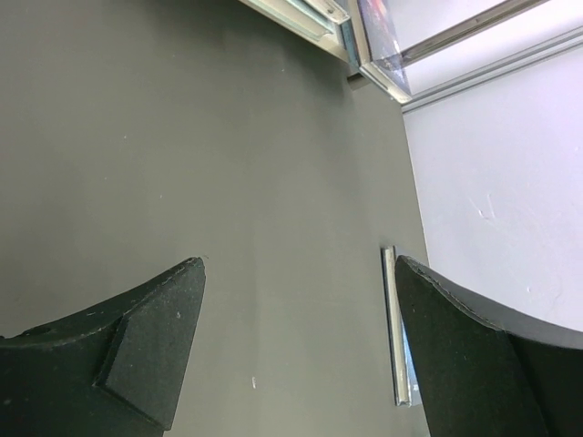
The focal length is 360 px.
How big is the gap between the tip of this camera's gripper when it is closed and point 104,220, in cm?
12.5

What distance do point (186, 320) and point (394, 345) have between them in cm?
43.0

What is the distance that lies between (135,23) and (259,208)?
0.171m

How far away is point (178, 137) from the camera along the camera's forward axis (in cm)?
26.4

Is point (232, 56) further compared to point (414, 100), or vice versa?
point (414, 100)

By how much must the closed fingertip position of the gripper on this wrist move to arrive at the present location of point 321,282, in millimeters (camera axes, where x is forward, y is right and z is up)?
(234, 26, -49)

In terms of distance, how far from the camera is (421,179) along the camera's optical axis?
2.983ft

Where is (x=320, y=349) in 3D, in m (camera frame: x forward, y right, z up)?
(0.353, 0.024, -0.129)

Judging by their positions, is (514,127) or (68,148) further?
(514,127)

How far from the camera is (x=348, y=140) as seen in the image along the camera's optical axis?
1.767ft

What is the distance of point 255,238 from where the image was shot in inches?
12.21

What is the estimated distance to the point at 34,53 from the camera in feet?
0.630

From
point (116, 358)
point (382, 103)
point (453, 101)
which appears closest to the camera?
point (116, 358)

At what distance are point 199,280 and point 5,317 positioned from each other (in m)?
0.093

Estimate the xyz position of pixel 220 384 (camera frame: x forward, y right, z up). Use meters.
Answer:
(0.244, -0.052, -0.114)

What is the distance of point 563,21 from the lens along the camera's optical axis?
2.419 feet

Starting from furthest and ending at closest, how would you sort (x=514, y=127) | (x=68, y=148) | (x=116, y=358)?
(x=514, y=127), (x=68, y=148), (x=116, y=358)

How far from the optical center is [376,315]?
0.481 meters

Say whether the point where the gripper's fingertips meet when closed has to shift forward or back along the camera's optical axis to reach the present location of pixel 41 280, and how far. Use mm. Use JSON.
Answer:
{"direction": "forward", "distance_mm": 21}

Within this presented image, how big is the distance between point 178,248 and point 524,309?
750 mm

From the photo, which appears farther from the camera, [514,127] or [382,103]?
[514,127]

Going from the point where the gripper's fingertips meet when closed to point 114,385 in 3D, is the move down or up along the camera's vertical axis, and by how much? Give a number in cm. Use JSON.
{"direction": "down", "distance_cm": 1.8}

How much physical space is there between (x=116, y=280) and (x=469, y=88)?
3.089ft

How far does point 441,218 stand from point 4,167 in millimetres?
849

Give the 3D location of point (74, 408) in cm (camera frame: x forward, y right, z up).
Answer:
(6.7, -4.2, -3.6)

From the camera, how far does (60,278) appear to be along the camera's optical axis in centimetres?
17.8

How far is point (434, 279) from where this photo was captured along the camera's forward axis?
11.2 cm
